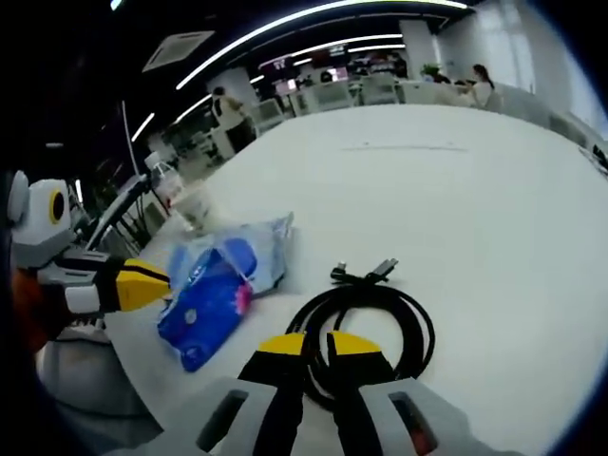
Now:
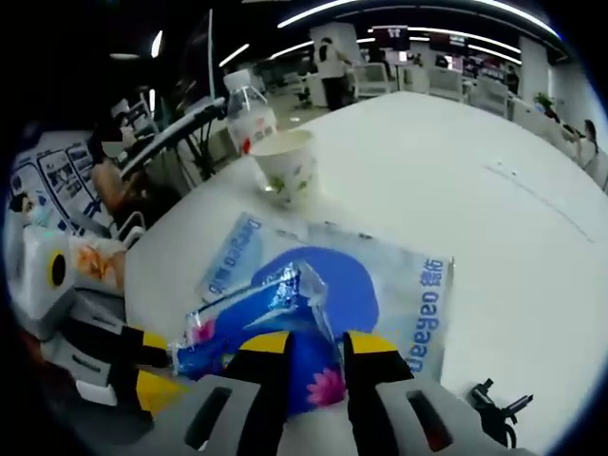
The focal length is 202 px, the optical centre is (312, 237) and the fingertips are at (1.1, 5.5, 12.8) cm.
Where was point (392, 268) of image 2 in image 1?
[260, 233]
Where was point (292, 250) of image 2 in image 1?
[207, 249]
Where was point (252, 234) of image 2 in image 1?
[184, 253]
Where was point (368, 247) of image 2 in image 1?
[246, 229]
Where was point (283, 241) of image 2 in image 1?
[202, 248]
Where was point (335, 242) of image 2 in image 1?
[229, 235]
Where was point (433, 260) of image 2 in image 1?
[281, 218]
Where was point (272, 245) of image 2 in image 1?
[196, 253]
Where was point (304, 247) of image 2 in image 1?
[213, 244]
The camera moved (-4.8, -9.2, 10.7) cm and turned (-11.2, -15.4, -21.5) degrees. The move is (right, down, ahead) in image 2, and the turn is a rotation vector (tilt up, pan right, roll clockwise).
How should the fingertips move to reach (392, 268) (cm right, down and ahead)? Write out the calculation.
Match in image 1: (260, 233)
Lens distortion: small
Corrected for the turn = (260, 233) rotated by (11.2, 15.4, 21.5) degrees = (326, 185)
Parallax in y = 185 − 268 = -83 px
Pixels from centre = 185 − 237 = -52 px
Depth = (focal length × move down − pixels from centre × move ahead) / parallax = (202 × (-9.2) − (-52) × 10.7) / (-83) = (-1858.4 − (-556.4)) / (-83) = -1302 / (-83) = 15.7 cm
Right of the camera ≈ 6.6 cm
Down from the camera ≈ 2.6 cm
Offset = (right, down, depth) − fingertips = (6.6, 2.6, 15.7) − (1.1, 5.5, 12.8) = (5.5, -2.9, 2.9) cm
Would closing now pinch that exact spot? no
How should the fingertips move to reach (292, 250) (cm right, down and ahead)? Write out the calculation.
Match in image 1: (207, 249)
Lens distortion: small
Corrected for the turn = (207, 249) rotated by (11.2, 15.4, 21.5) degrees = (276, 184)
Parallax in y = 184 − 250 = -66 px
Pixels from centre = 184 − 237 = -53 px
Depth = (focal length × move down − pixels from centre × move ahead) / parallax = (202 × (-9.2) − (-53) × 10.7) / (-66) = (-1858.4 − (-567.1)) / (-66) = -1291.3 / (-66) = 19.6 cm
Right of the camera = (x − centre x) × depth / focal length = (292 − 312) × 19.6 / 202 = -1.9 cm
Down from the camera = (y − centre y) × depth / focal length = (250 − 237) × 19.6 / 202 = 1.3 cm
Offset = (right, down, depth) − fingertips = (-1.9, 1.3, 19.6) − (1.1, 5.5, 12.8) = (-3.0, -4.2, 6.8) cm
Would closing now pinch that exact spot? no
